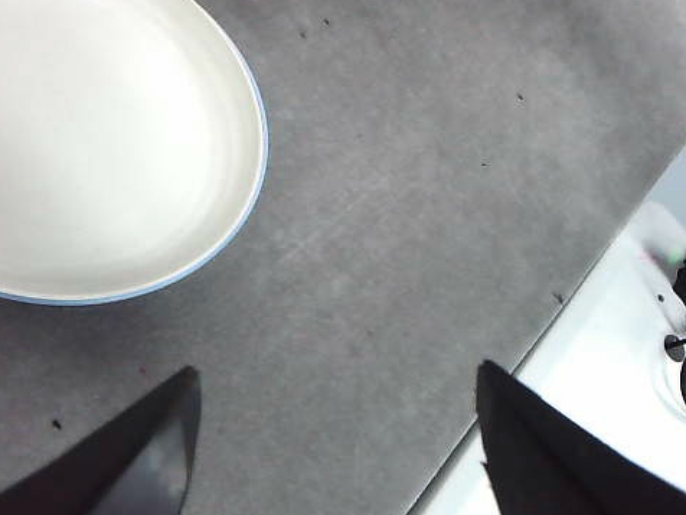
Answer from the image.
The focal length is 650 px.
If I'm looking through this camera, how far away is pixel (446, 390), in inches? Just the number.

15.4

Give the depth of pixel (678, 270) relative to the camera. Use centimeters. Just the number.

51.9

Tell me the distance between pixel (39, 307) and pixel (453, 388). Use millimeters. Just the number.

230

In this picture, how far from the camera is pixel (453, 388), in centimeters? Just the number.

39.2

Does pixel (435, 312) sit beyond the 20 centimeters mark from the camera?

Yes

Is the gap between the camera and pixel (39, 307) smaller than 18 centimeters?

No

